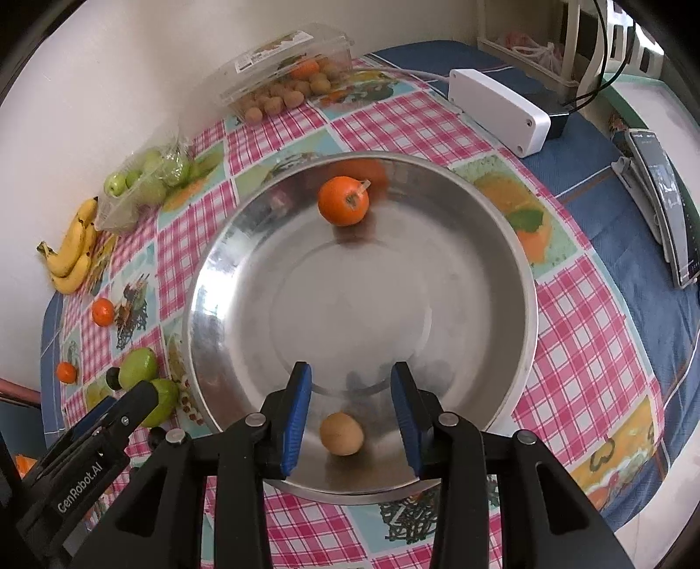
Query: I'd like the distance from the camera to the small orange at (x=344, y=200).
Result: about 17.9 centimeters
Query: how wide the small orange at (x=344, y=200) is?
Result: about 3.7 centimeters
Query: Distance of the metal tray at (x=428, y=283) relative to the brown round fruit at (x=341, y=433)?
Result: about 11.0 centimeters
